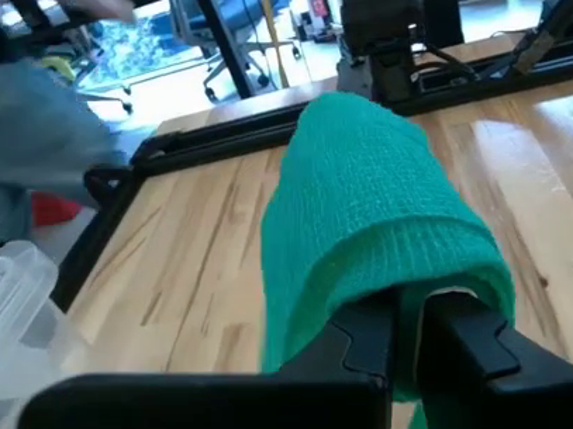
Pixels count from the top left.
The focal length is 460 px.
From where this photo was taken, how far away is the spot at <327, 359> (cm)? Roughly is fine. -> 6 cm
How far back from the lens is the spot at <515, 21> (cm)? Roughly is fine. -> 250 cm
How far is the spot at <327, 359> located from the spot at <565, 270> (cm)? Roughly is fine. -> 33 cm
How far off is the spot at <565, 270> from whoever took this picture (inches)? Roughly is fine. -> 13 in
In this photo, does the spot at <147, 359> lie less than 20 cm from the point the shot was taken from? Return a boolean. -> false
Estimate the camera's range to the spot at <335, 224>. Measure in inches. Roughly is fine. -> 4 in
